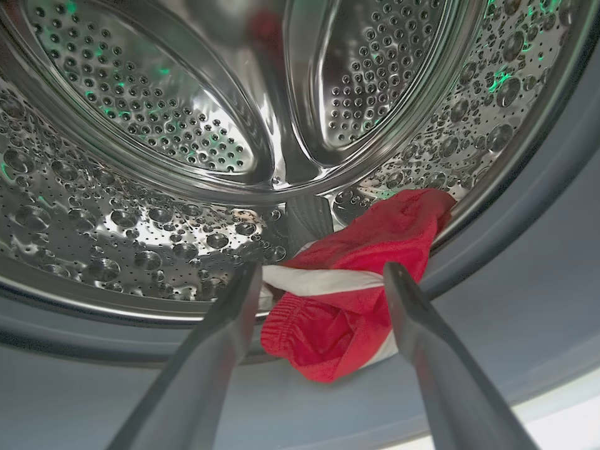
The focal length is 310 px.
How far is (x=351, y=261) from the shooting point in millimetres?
150

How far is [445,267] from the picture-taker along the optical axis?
0.141m

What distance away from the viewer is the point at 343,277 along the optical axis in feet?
0.464

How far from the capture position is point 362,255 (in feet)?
0.491

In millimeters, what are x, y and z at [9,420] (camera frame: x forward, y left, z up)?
(128, 123, -82)

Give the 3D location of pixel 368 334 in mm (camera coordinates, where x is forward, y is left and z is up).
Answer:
(131, -30, -49)

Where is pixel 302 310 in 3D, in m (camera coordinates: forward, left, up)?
(0.149, -0.001, -0.043)

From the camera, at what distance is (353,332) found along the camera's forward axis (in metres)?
0.140

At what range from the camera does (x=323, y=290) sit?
0.466 feet

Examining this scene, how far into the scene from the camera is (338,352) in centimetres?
13.6

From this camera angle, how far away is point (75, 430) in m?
0.134

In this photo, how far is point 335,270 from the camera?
0.146m
